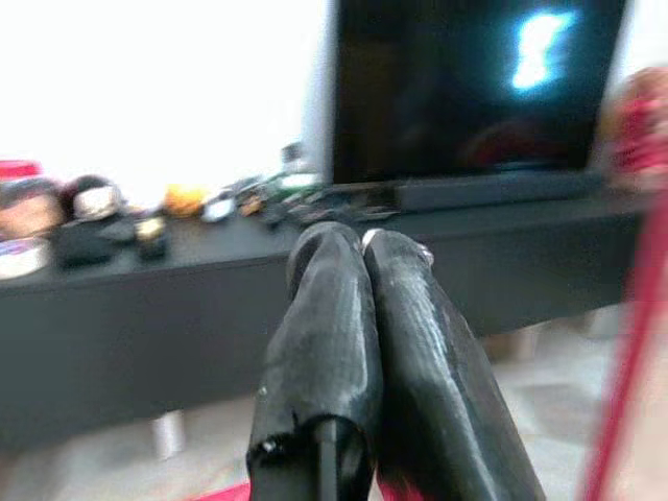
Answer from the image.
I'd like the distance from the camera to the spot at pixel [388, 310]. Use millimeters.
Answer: 65
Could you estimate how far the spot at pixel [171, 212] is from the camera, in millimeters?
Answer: 1014
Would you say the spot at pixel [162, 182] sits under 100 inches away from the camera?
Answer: yes
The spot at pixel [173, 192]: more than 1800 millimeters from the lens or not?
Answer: no
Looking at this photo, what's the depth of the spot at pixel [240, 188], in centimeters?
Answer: 108.4
